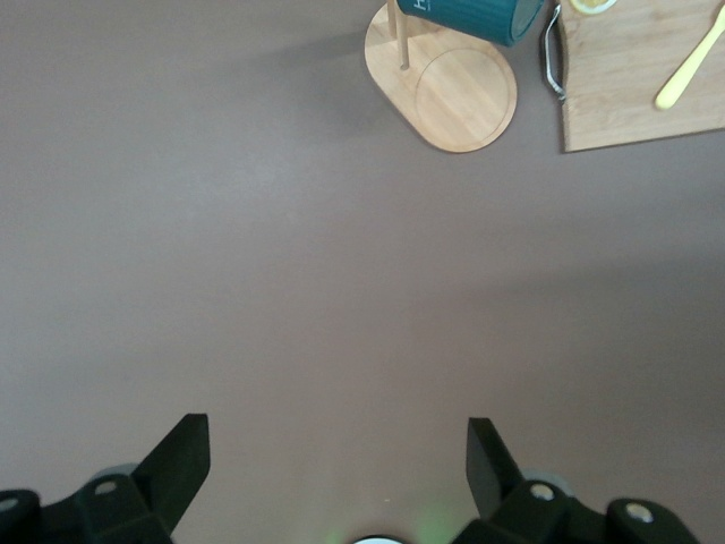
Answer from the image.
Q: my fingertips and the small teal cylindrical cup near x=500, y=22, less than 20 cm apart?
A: no
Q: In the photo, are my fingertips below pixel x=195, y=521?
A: no
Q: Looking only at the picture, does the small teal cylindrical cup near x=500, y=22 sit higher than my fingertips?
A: yes
